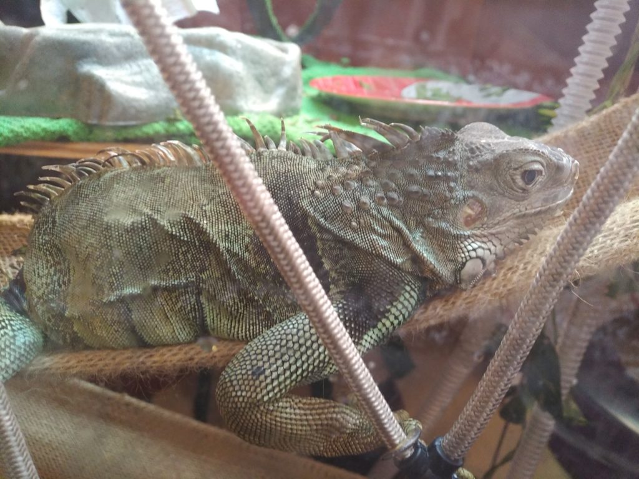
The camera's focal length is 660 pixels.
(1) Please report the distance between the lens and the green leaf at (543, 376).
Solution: 18.8 inches
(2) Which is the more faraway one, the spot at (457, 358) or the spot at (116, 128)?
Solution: The spot at (116, 128)
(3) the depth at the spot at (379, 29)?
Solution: 24.2 inches
